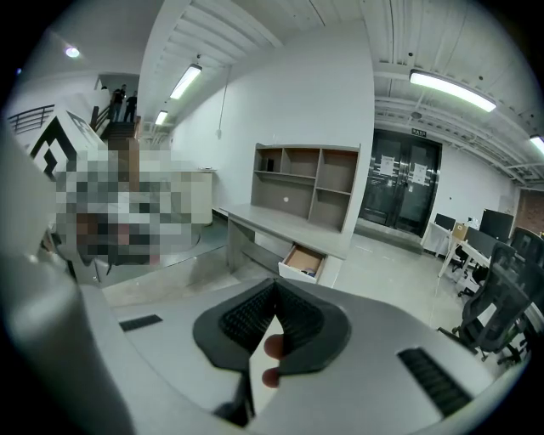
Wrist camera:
Operator: For the drawer at (305, 262) and pixel (211, 234), whose distance to the camera is larger?
A: pixel (211, 234) B: the drawer at (305, 262)
Robot: A
Operator: In the actual world, pixel (385, 194) is how far from the drawer at (305, 262)?
A: 5.5 feet B: 10.7 feet
Robot: B
Operator: In this picture, how far from the camera is pixel (318, 228)?
A: 2.8 feet B: 2.0 feet C: 1.4 feet
Robot: A
